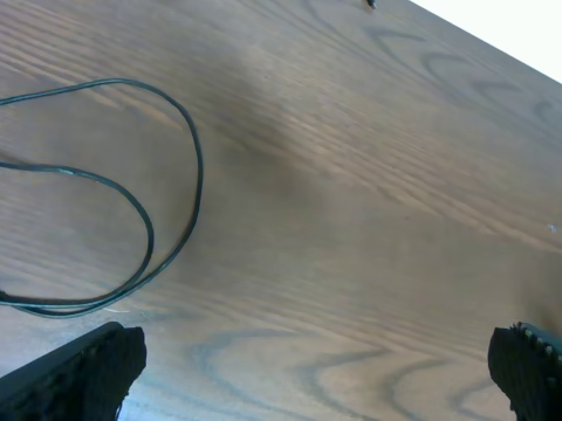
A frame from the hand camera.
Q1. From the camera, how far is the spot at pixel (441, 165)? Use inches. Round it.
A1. 20 inches

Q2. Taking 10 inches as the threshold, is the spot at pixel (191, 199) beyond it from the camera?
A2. Yes

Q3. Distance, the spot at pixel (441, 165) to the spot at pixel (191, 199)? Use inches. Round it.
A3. 13 inches

